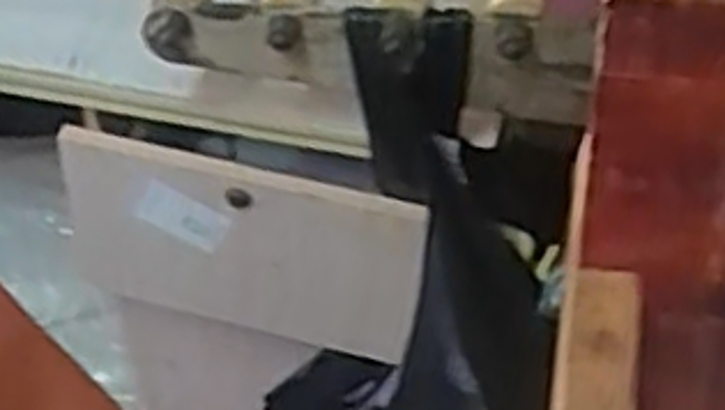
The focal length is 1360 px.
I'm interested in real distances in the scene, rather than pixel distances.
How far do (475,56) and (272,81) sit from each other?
14.9 cm

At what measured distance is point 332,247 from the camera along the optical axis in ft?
3.414

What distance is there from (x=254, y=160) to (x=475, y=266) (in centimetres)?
18.7

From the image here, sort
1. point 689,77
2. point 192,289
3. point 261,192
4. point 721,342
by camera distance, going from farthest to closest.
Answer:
point 192,289, point 261,192, point 689,77, point 721,342

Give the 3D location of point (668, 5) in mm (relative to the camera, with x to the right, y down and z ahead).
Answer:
(181, -118, 839)

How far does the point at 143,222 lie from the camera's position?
1.093 metres

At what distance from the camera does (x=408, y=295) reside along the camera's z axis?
3.453ft

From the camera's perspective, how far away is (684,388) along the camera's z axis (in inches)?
25.49

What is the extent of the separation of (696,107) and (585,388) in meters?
0.233

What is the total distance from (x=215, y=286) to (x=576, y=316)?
523mm

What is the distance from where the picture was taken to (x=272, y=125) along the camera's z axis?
1.012m

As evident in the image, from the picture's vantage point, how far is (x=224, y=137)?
1.040 metres

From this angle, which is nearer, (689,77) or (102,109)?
(689,77)

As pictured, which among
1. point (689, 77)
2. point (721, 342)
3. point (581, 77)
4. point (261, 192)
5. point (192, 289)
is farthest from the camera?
point (192, 289)

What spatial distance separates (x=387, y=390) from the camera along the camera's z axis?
1.137 m

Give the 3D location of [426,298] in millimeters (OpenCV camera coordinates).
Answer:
(49, 72, 1051)

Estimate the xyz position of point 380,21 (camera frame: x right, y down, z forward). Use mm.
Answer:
(12, -121, 910)

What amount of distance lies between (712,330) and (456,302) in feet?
1.257

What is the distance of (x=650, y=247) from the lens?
70.8 centimetres

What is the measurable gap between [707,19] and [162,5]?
0.353 metres

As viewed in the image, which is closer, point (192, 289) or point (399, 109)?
point (399, 109)

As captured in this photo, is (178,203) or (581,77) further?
(178,203)

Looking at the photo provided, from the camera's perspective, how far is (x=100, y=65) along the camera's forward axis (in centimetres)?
104.9
